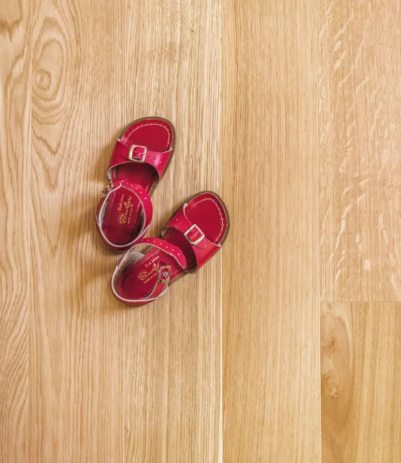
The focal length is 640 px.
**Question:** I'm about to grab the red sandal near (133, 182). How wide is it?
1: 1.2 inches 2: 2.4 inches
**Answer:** 2

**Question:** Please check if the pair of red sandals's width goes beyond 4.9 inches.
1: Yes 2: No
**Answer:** 1

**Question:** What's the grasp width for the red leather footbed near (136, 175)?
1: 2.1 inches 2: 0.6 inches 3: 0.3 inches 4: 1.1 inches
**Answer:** 1

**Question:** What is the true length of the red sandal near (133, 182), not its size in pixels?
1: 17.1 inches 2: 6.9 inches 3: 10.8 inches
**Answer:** 2

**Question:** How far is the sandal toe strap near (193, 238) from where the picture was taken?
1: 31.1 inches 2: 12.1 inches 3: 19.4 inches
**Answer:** 1

